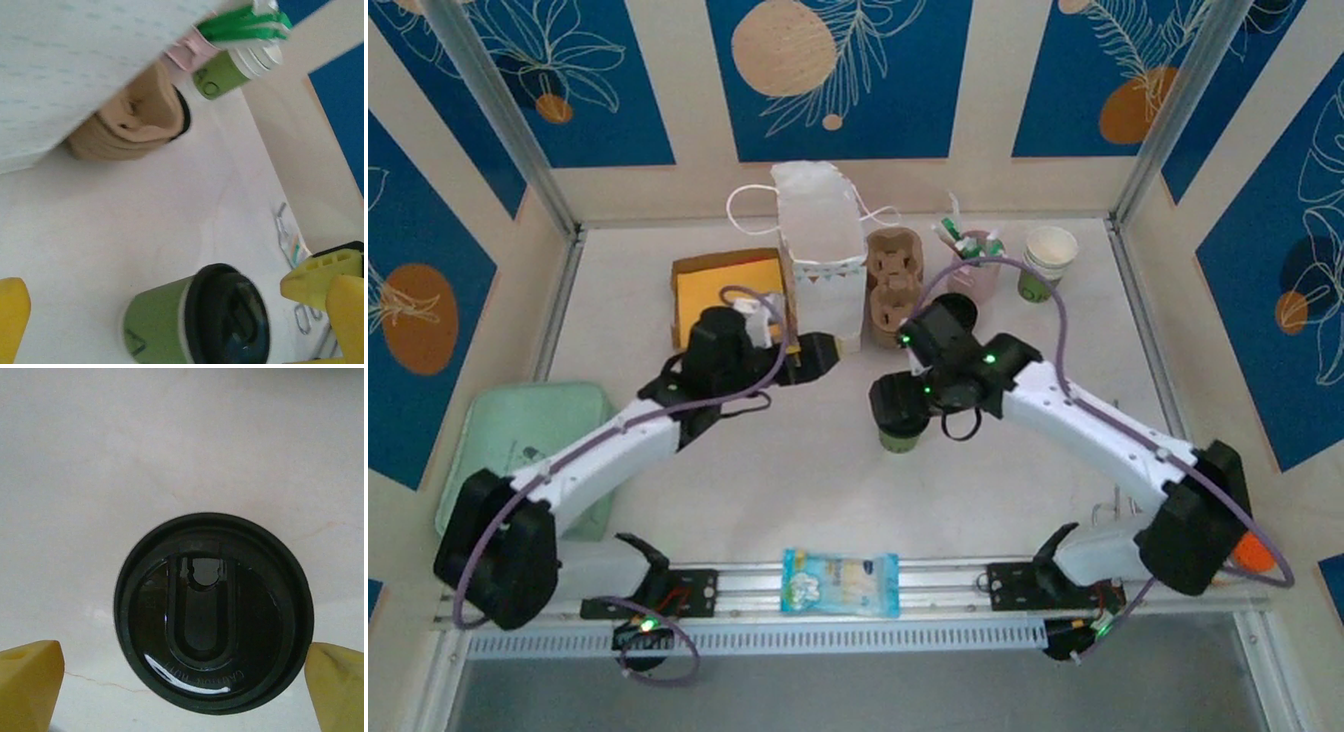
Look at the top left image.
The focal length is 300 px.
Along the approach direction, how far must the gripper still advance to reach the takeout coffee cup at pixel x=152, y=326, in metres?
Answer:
0.091 m
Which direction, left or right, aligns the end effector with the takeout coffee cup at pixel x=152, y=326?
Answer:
Left
